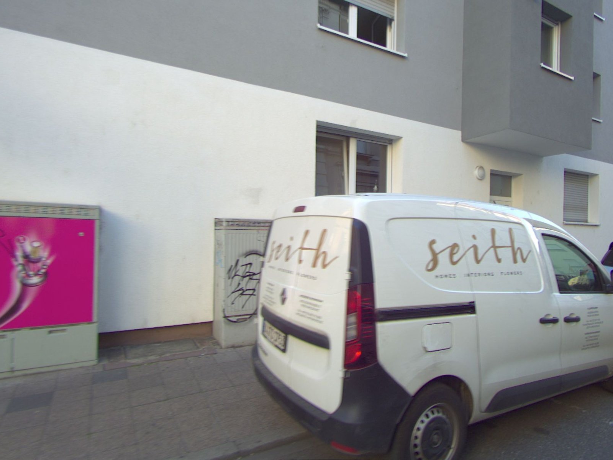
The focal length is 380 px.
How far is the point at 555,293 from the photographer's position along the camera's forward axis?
2888 mm

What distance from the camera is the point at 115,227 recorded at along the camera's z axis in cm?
466

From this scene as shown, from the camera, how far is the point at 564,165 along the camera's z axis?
30.8ft

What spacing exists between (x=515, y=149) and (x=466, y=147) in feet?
5.24

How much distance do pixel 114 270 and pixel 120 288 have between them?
22 cm

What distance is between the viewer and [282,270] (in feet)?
8.83

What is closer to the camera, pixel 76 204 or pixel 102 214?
pixel 76 204

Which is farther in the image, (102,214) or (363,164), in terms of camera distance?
(363,164)

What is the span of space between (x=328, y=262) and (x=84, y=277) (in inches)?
121

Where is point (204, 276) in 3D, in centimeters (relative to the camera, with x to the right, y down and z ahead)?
(-135, 60, 515)

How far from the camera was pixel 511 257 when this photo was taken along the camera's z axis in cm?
268

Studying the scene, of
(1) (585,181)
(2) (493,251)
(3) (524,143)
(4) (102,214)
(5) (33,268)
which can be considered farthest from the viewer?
(1) (585,181)

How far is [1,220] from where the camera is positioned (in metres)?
3.80

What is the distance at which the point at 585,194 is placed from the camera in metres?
10.2

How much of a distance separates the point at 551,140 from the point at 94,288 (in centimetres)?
839

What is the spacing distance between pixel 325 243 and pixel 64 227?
3.08 metres

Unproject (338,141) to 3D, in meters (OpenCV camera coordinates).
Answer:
(0.57, -1.48, 6.56)

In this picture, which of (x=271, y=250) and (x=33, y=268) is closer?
(x=271, y=250)

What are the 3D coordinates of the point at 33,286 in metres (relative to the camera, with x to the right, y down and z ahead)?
(-2.69, 0.54, 3.91)

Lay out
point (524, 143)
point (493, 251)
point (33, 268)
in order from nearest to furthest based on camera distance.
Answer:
point (493, 251) < point (33, 268) < point (524, 143)

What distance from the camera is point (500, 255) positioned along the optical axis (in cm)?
268

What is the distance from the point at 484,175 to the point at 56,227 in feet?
24.2

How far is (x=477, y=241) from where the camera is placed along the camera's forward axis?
8.48ft
